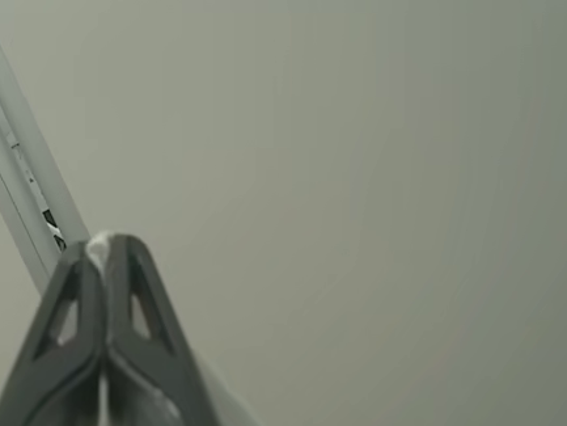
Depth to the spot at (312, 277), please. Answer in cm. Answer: 61.6 cm or so.
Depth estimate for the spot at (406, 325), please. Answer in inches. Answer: About 24.3 in from the camera.
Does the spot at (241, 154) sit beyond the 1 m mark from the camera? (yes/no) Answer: No.
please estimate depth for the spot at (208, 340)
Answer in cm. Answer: That's 63.2 cm.
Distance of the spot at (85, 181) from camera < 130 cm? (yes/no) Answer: Yes.
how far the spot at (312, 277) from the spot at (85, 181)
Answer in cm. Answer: Somewhere around 23.3 cm.
